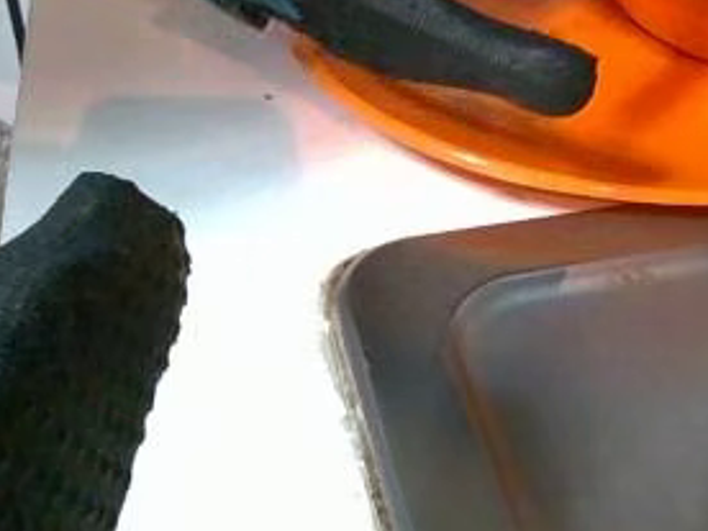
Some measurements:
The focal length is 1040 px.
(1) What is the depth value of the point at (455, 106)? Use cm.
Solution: 25.0 cm
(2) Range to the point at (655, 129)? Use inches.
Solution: 9.7 in
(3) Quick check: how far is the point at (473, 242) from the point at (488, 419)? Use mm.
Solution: 46 mm
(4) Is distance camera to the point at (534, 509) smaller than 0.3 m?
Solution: Yes
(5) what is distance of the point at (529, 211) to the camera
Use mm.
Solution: 235 mm
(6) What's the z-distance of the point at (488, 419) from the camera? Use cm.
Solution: 18.9 cm
